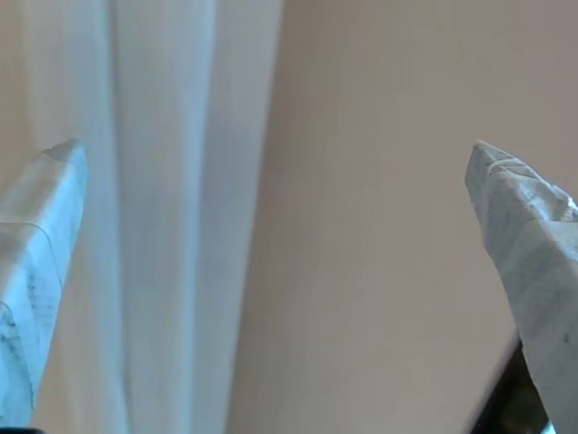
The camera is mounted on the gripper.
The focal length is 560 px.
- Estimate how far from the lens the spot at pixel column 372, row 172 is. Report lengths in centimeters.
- 39.1 cm from the camera.
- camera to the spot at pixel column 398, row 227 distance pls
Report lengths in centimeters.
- I'd estimate 41.3 cm.
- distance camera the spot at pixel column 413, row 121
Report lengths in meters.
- The depth is 0.374 m.
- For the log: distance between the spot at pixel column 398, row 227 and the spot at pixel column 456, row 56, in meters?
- Best guess: 0.125 m.
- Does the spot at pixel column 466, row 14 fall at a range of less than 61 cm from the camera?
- yep
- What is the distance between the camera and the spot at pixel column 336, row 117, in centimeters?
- 37.1 cm or so.
